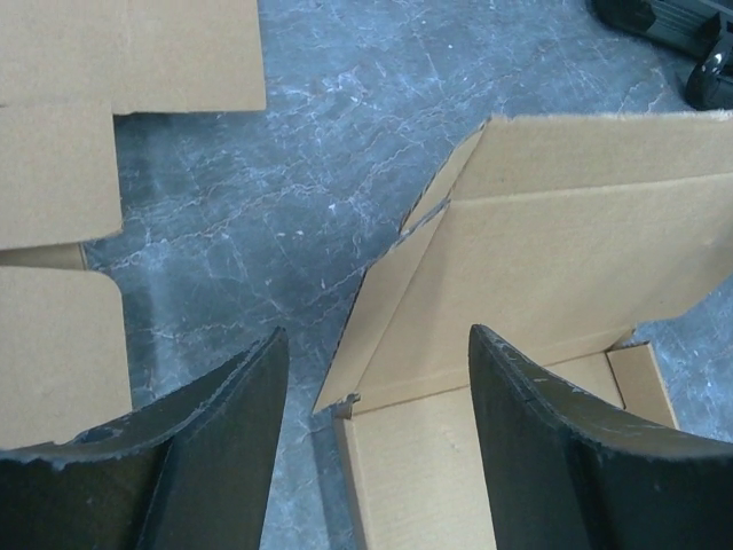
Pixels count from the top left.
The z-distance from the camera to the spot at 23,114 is 19.4 centimetres.
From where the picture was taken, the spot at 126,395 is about 19.1 centimetres away.
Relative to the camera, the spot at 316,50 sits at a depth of 32.0 centimetres.
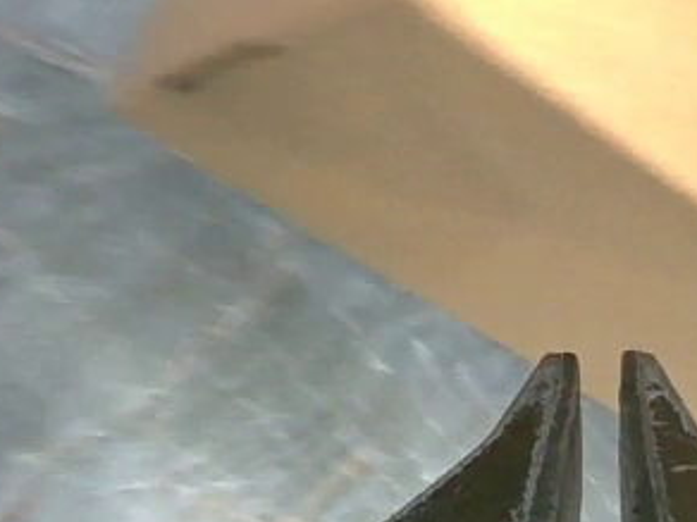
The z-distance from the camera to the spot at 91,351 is 24.9 centimetres.
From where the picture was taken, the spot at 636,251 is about 15.0 centimetres away.
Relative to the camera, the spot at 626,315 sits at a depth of 18.3 centimetres.
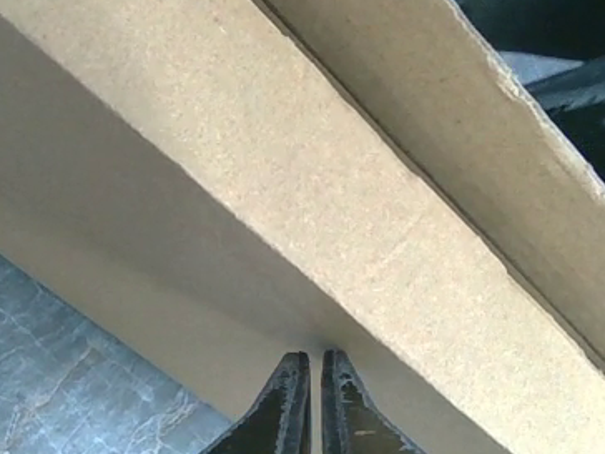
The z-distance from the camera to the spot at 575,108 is 15.0 centimetres.
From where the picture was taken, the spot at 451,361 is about 13.7 centimetres away.
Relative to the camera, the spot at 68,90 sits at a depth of 11.2 centimetres.
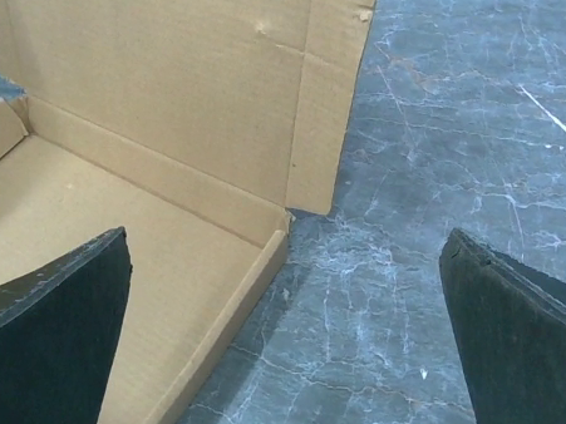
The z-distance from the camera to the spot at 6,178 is 32.9 centimetres.
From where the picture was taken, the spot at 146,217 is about 30.2 centimetres away.
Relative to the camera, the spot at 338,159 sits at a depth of 22.5 centimetres.
